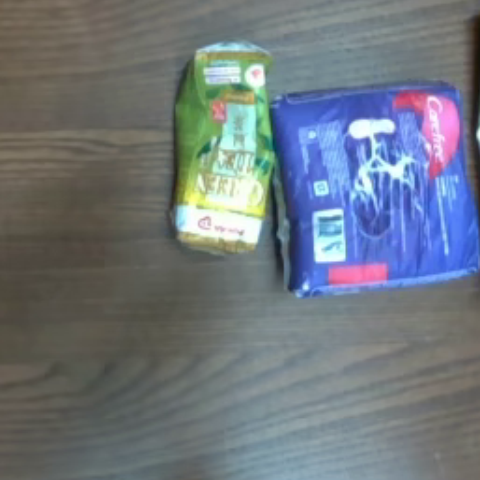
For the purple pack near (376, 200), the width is 11.9 centimeters.
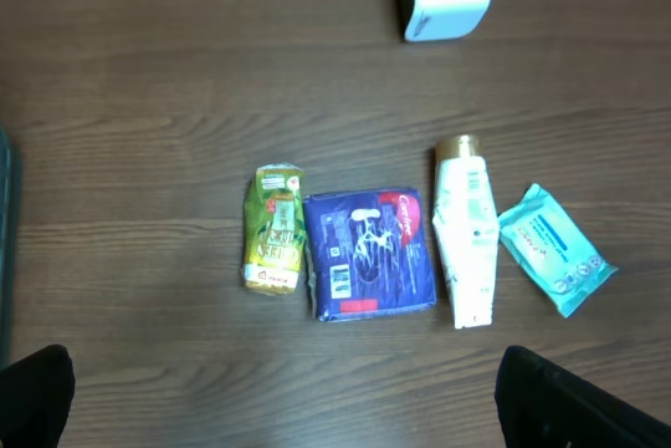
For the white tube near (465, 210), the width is 6.8 centimeters.
